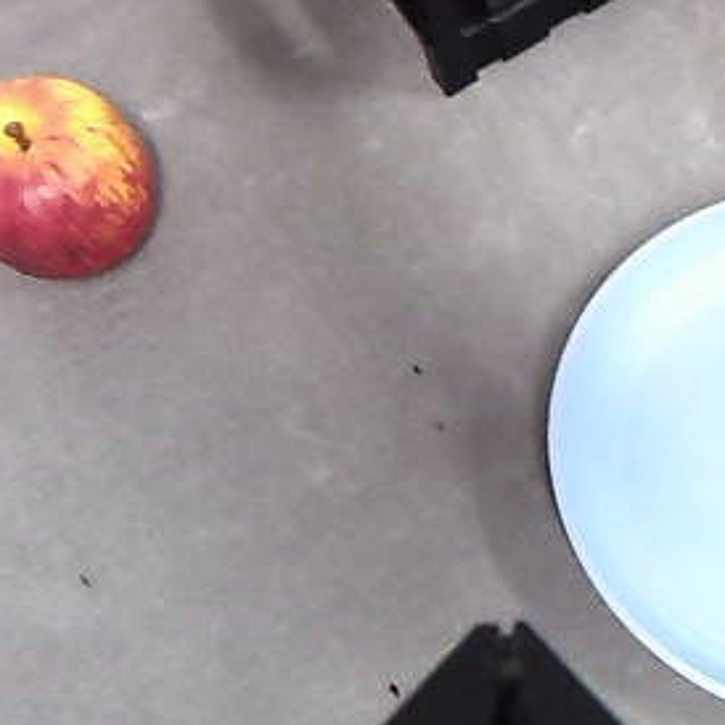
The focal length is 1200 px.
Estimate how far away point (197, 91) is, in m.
0.52
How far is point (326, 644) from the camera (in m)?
0.43
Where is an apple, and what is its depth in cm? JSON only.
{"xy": [43, 168], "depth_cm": 43.9}
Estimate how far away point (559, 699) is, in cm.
10.9
